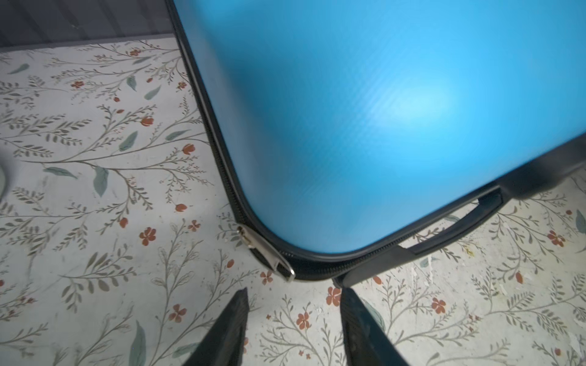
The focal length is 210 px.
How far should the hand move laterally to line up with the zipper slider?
Left: 1.7 centimetres.
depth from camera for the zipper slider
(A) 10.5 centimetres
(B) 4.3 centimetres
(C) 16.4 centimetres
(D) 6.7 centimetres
(A)
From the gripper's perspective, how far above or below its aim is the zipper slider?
Up: 1.5 centimetres.
